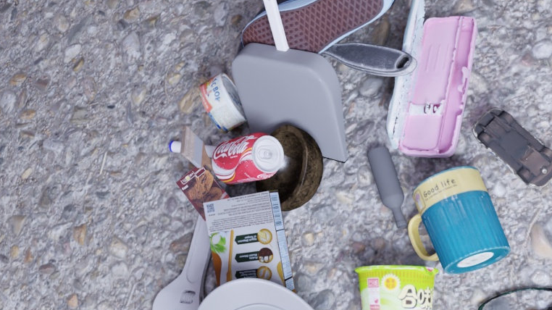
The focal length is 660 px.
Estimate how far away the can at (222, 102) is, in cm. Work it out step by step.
Opposite edges: (210, 79), (234, 128)
True span ≈ 8.4 cm
Span in the image = √((234 − 210)² + (128 − 79)²) = 55 px
Distance = focal length × true span ÷ span in the image = 660 × 8.4 ÷ 55 = 100.8 cm
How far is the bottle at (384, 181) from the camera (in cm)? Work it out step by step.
Opposite edges: (375, 145), (402, 228)
True span ≈ 11.5 cm
Span in the image = √((402 − 375)² + (228 − 145)²) = 87 px
Distance = focal length × true span ÷ span in the image = 660 × 11.5 ÷ 87 = 87.2 cm
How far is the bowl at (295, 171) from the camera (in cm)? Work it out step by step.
Opposite edges: (306, 132), (282, 210)
True span ≈ 11.6 cm
Span in the image = √((306 − 282)² + (210 − 132)²) = 82 px
Distance = focal length × true span ÷ span in the image = 660 × 11.6 ÷ 82 = 93.4 cm
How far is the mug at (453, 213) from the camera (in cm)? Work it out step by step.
Opposite edges: (434, 174), (472, 270)
True span ≈ 12.5 cm
Span in the image = √((472 − 434)² + (270 − 174)²) = 103 px
Distance = focal length × true span ÷ span in the image = 660 × 12.5 ÷ 103 = 80.1 cm
